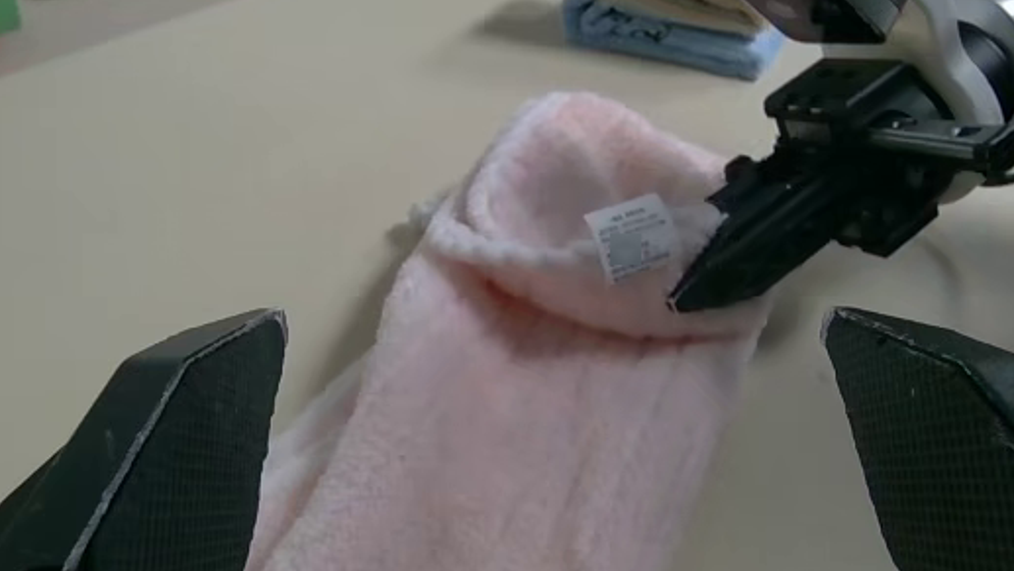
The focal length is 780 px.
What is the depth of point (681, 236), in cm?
25.9
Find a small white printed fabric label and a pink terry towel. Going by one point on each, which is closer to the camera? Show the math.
Small white printed fabric label: pixel (634, 234), depth ≈ 25.5 cm
Pink terry towel: pixel (473, 515), depth ≈ 19.9 cm
Compare the depths: 19.9 < 25.5
Closer to the camera: pink terry towel
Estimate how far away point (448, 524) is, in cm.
19.5
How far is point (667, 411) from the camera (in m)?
0.238
